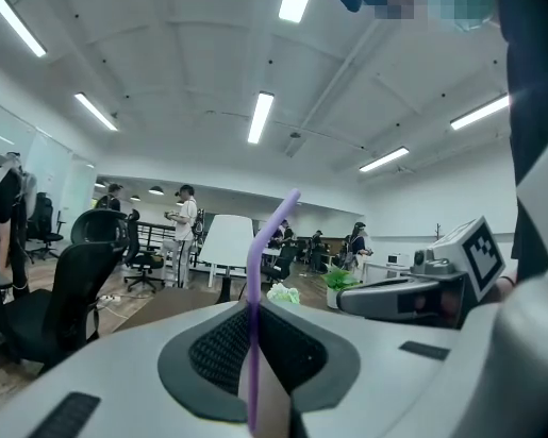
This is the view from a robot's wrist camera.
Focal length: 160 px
[request] What's the z-distance of the purple straw near <253, 270> from the camera?
[reply] approx. 0.10 m
[request] How far off is point <133, 128> from whoever took this picture?
[reply] approx. 3.04 m
[request] How far does the camera sit from point <178, 138>?
[reply] approx. 3.45 m
[request] Which of the two, point <317, 234> or point <355, 295>, is further from the camera?
[reply] point <317, 234>
[request] Is point <251, 295> out past 0.2 m from the camera?
[reply] no
